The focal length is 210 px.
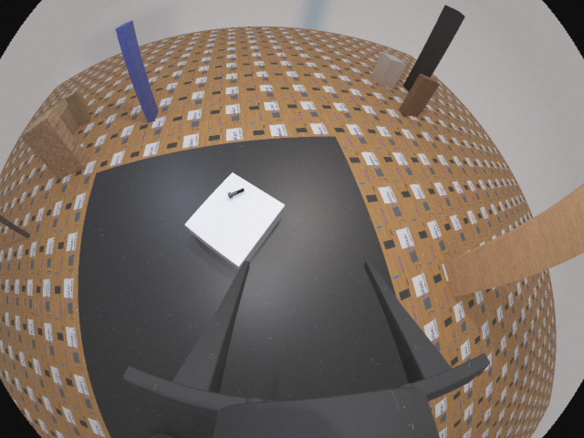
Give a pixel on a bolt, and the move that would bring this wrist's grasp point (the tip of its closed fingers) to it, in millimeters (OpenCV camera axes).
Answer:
(234, 192), offset (-96, -66, 187)

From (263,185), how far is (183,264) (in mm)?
196

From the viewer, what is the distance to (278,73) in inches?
72.93

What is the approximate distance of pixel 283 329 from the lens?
10.86 inches

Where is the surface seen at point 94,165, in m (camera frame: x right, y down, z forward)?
(-1.618, -0.437, 1.103)

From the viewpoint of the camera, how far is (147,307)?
252 millimetres

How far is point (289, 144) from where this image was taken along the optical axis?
1.397 ft

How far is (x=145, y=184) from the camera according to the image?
1.113ft

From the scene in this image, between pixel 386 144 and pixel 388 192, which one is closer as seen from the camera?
pixel 388 192

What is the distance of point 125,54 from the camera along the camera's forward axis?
28.98 inches

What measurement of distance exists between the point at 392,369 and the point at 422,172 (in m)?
1.712

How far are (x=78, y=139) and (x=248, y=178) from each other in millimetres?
2379

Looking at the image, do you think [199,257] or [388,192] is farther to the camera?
[388,192]

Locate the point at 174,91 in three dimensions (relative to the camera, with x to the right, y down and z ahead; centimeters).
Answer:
(-116.5, -126.5, 155.3)

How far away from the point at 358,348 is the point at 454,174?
2.148 meters

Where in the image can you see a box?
(235, 220)

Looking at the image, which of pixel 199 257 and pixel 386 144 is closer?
pixel 199 257

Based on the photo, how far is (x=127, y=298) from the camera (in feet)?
0.819

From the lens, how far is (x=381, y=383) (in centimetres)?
24.8
